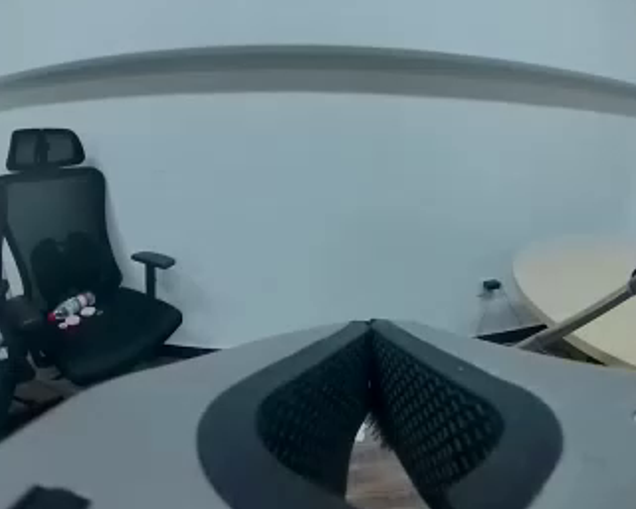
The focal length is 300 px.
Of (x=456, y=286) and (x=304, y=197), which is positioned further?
(x=456, y=286)

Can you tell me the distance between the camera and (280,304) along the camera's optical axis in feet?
4.865

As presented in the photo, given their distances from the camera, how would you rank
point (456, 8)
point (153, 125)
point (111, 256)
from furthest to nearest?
point (111, 256)
point (153, 125)
point (456, 8)

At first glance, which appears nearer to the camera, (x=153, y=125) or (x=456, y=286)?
(x=153, y=125)

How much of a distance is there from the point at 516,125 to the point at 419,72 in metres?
0.544

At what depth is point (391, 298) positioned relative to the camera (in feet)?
4.754

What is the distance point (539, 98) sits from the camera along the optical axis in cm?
105.2

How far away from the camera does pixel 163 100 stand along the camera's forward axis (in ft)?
3.813

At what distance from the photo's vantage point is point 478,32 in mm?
852

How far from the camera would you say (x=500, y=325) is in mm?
1507

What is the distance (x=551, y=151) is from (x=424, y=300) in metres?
0.990

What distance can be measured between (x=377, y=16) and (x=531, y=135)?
0.930 metres

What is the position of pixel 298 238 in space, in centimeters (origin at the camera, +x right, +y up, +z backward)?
(-8.9, 6.9, -135.6)

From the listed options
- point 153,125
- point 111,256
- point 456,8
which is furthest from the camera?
point 111,256

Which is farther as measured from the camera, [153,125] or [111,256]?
[111,256]

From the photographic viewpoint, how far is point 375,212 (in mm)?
1296

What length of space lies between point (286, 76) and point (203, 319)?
4.022 ft

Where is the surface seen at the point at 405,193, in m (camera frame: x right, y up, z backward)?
(0.379, 0.261, -1.257)

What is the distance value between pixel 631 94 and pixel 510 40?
1.018m

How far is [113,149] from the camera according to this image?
4.124 feet

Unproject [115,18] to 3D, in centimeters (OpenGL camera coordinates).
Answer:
(-90.2, 89.5, -90.8)

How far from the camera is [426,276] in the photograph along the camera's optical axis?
55.17 inches

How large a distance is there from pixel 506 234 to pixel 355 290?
2.590 feet
